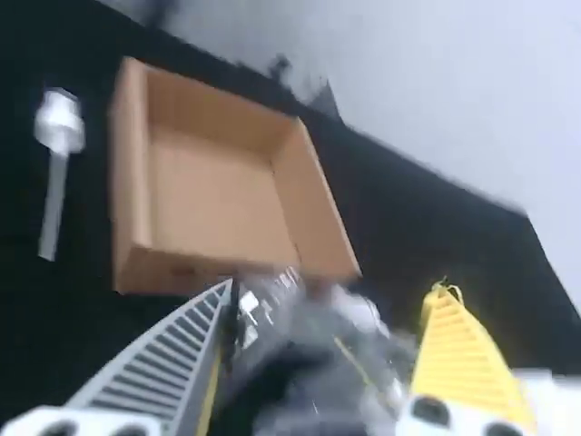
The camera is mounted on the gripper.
What's the depth of point (201, 140) in this frame?
A. 36.4 cm
B. 15.2 cm
C. 23.6 cm
-> A.
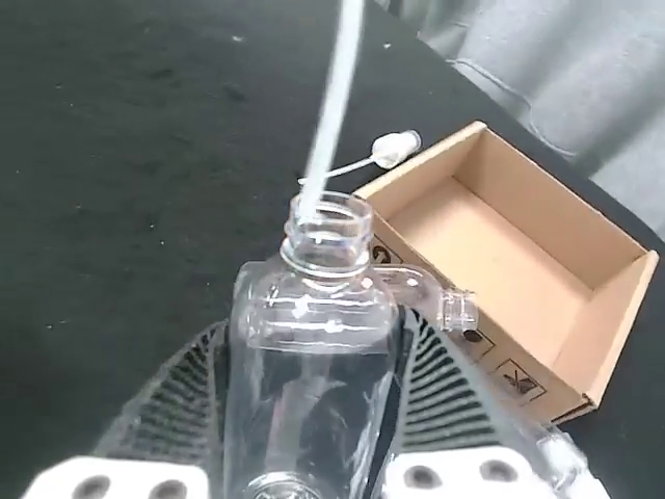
What's the depth of the bottle at (312, 385) in this frame?
A. 34.5 cm
B. 6.6 cm
C. 19.8 cm
D. 11.4 cm
-> D.
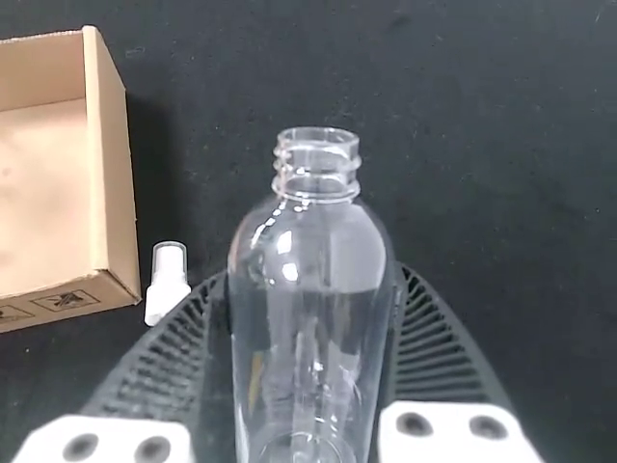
What's the depth of point (557, 374) in this frame?
A. 43.6 cm
B. 11.1 cm
C. 5.6 cm
D. 22.0 cm
-> D.
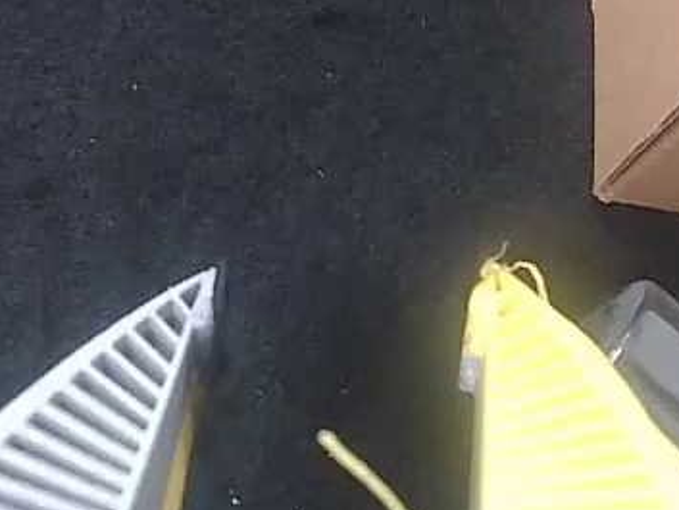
What's the depth of the black desk at (12, 8) in this frame?
A. 39.8 cm
B. 19.3 cm
-> B.
